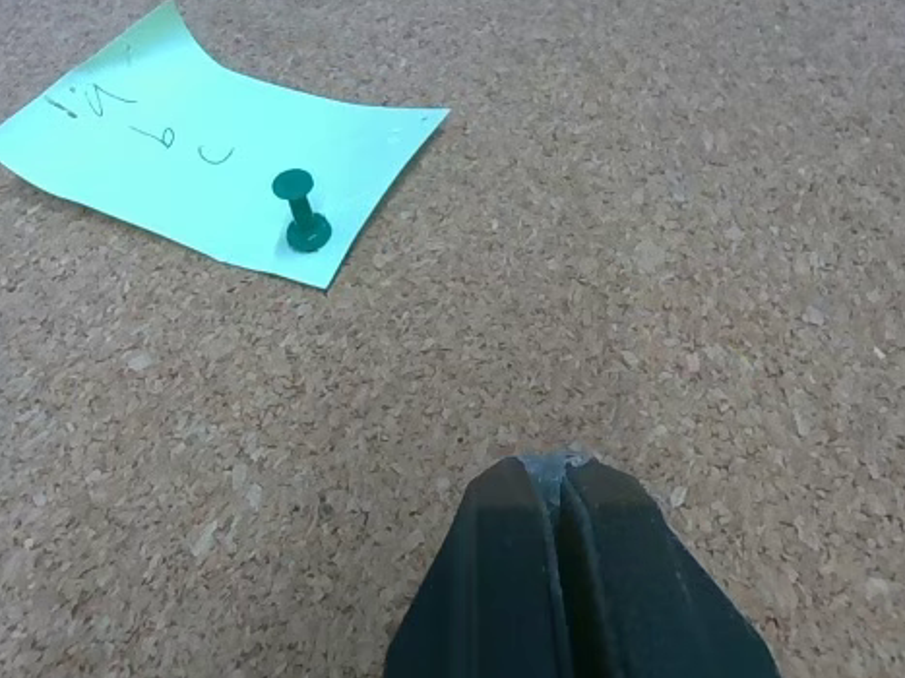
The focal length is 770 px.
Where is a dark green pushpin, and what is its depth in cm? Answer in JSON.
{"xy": [293, 184], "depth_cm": 12.5}
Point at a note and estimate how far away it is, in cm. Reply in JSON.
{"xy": [152, 136], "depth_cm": 15.7}
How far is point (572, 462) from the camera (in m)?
0.107
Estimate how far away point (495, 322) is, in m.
0.124
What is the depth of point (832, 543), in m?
0.099
